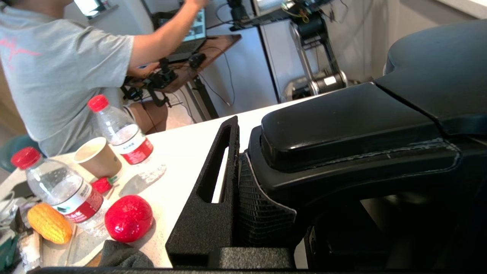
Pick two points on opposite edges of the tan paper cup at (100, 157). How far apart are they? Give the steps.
True size ≈ 11.0 cm
Edges: (82, 145), (120, 171)
Size in the image = sqrt((120 - 82)^2 + (171 - 145)^2) = 46 px
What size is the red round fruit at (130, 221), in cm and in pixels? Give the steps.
True size ≈ 7.7 cm
Edges: (119, 199), (139, 238)
Size in the image = sqrt((139 - 119)^2 + (238 - 199)^2) = 44 px
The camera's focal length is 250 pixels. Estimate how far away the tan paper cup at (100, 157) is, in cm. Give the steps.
Distance = focal length * true size / size in the image = 250 * 11.0 / 46 = 59.8 cm
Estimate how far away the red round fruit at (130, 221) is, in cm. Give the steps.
Distance = focal length * true size / size in the image = 250 * 7.7 / 44 = 43.8 cm
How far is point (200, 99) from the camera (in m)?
1.55
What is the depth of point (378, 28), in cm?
135.7
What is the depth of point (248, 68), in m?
1.80
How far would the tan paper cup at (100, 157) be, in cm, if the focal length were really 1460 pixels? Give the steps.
Distance = focal length * true size / size in the image = 1460 * 11.0 / 46 = 349.1 cm
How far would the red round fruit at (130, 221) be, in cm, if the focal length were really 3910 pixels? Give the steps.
Distance = focal length * true size / size in the image = 3910 * 7.7 / 44 = 684.2 cm
